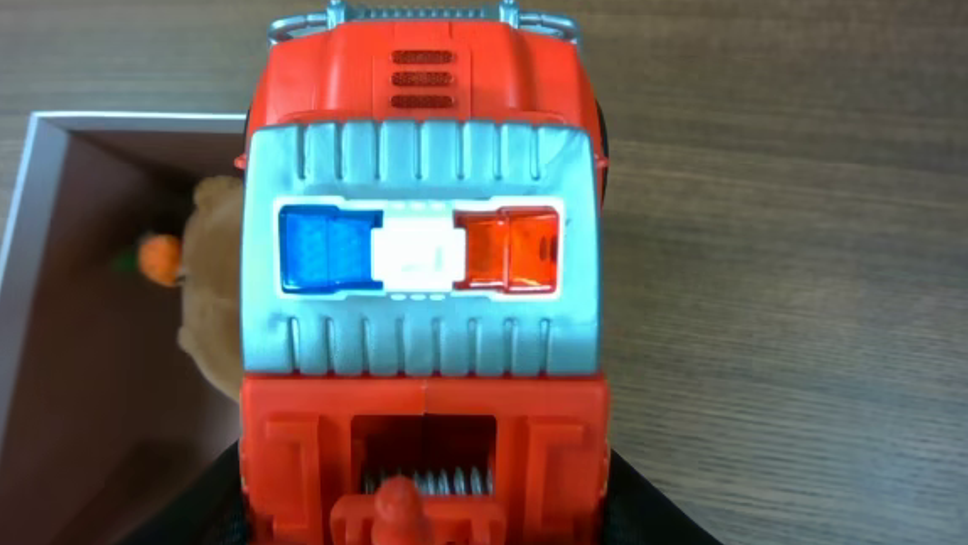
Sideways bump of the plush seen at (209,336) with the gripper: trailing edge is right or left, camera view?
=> Right.
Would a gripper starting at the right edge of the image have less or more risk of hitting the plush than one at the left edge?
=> Less.
